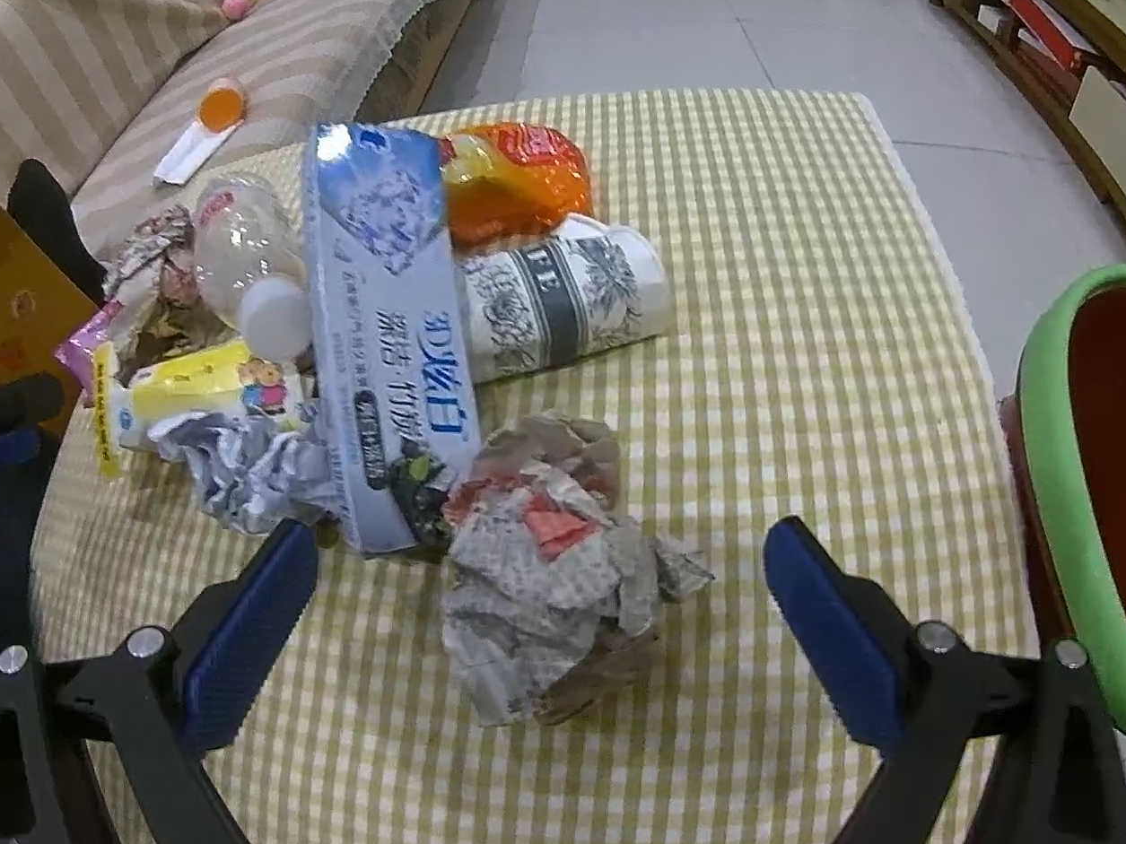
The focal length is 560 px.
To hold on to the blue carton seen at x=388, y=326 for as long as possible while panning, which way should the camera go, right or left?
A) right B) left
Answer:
B
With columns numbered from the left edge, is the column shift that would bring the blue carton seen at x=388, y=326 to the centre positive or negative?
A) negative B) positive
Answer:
B
